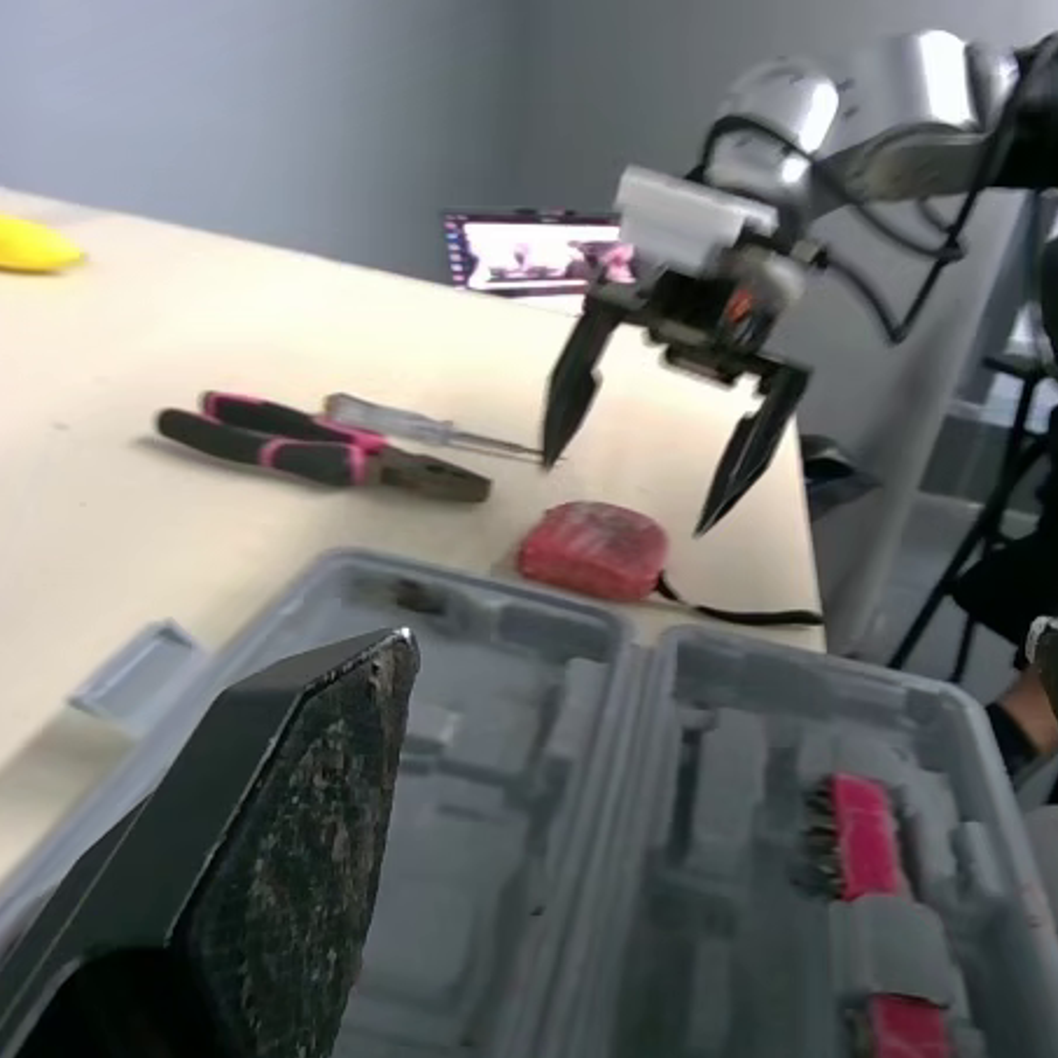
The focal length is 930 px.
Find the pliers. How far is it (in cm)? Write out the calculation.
Pixel: (244, 430)
Edge pixels: (165, 410), (489, 491)
Span in the image = √((489 - 165)² + (491 - 410)²) = 334 px
Real span ≈ 15.7 cm
Distance = focal length · real span / span in the image = 930 · 15.7 / 334 = 43.7 cm
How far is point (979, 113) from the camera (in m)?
0.37
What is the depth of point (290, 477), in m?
0.41
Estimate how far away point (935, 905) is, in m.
0.24
